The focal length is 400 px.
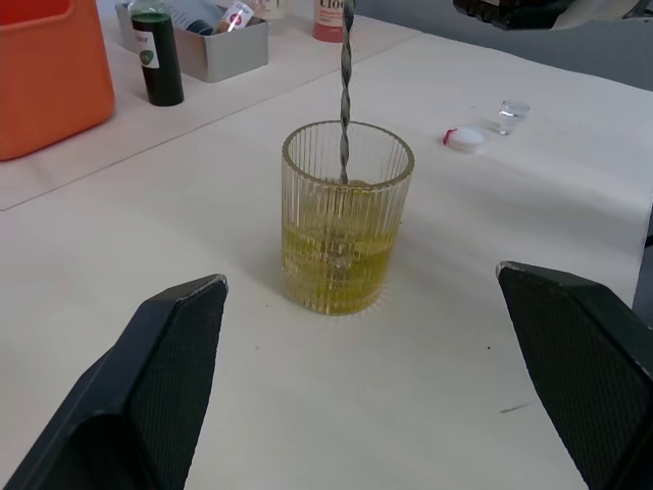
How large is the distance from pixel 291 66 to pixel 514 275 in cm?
51.3

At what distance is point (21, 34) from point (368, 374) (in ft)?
1.13

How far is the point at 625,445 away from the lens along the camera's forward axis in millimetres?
60

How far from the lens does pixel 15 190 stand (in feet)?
1.02

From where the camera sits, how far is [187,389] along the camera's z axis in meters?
0.07

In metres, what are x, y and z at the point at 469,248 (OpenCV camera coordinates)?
(0.107, 0.004, 0.296)

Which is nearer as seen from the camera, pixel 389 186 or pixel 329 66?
pixel 389 186

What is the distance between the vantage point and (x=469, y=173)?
1.218ft

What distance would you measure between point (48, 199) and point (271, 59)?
354 millimetres

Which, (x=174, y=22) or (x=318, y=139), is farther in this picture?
(x=174, y=22)

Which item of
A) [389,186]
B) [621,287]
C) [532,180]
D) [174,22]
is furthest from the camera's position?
[174,22]

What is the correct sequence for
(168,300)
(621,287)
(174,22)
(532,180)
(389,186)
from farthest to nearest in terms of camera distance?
(174,22) > (532,180) > (621,287) > (389,186) > (168,300)

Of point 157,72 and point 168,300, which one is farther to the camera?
point 157,72

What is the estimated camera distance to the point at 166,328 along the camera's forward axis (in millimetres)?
68

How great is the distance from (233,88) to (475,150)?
0.937 feet

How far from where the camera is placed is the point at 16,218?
291mm

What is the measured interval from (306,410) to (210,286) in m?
0.13

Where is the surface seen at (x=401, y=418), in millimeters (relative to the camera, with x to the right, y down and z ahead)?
(39, 88, 201)

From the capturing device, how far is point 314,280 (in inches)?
9.12

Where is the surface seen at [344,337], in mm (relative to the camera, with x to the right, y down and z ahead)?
(11, 55, 236)

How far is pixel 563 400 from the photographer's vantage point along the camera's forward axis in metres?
0.07

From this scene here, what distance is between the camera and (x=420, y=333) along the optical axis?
0.24m

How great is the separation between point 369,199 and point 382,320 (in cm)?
8.6
